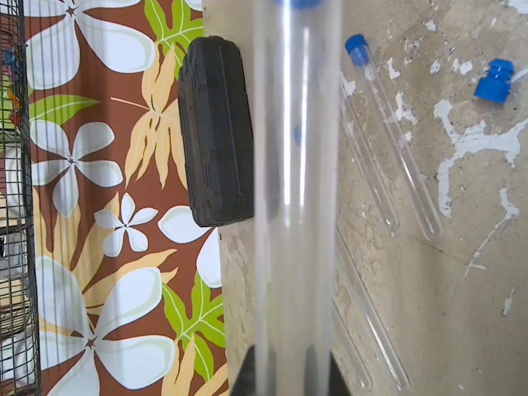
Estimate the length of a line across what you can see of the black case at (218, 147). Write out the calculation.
True size ≈ 24.0 cm
Edges: (206, 37), (227, 223)
Apparent size = √((227 - 206)² + (223 - 37)²) = 187 px
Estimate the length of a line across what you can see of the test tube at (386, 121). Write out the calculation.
True size ≈ 16.2 cm
Edges: (351, 37), (436, 242)
Apparent size = √((436 - 351)² + (242 - 37)²) = 222 px
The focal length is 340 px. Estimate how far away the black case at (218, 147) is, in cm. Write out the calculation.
Distance = focal length · true size / apparent size = 340 · 24.0 / 187 = 43.6 cm
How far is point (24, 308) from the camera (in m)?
0.472
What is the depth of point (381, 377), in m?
0.287
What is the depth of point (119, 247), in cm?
57.2
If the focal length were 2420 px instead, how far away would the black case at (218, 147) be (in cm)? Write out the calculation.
Distance = focal length · true size / apparent size = 2420 · 24.0 / 187 = 310.6 cm
